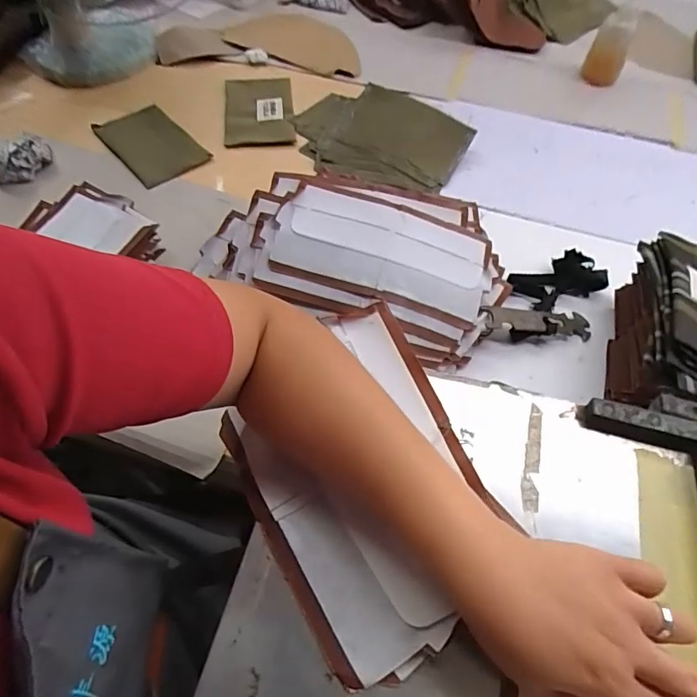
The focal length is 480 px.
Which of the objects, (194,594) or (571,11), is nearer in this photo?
(194,594)

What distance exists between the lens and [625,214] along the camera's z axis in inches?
27.11

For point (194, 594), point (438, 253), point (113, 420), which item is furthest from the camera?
point (438, 253)

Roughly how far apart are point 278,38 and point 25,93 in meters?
0.483

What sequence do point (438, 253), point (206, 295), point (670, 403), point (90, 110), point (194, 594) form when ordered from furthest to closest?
point (90, 110) > point (438, 253) > point (194, 594) > point (670, 403) > point (206, 295)

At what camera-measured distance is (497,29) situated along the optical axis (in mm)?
1024

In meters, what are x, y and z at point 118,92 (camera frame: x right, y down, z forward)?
(-0.397, -0.443, 0.835)

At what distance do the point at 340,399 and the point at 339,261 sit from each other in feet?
0.848

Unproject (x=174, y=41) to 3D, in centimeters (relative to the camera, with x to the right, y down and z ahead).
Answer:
(-32.3, -57.1, 90.1)

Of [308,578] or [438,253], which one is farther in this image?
[438,253]

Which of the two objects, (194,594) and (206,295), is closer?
(206,295)

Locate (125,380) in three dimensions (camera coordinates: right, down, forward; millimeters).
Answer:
(-113, 16, 245)

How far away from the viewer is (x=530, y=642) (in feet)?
0.785

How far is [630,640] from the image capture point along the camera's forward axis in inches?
9.45

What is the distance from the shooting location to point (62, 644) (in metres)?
0.218

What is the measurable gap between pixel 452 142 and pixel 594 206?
0.740 ft

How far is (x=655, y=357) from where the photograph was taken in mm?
421

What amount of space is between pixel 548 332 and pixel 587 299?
3.63 inches

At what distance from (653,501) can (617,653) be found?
124mm

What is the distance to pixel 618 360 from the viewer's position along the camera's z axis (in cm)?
51.9

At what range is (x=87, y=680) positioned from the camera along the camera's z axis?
229mm

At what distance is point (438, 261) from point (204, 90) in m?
0.597

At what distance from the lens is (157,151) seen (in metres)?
0.747
